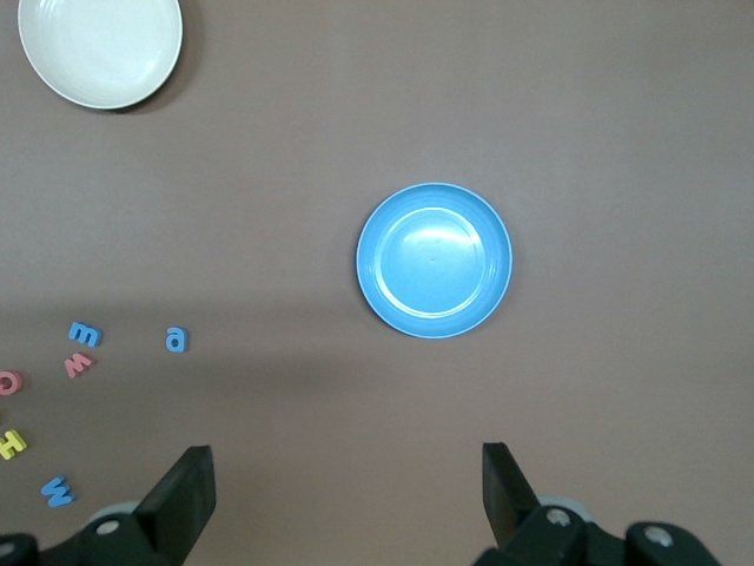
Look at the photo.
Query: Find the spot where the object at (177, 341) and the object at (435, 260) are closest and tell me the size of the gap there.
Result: 238 mm
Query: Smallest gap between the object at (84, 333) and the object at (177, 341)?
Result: 89 mm
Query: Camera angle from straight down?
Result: 4°
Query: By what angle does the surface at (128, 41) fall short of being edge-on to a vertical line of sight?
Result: 89°
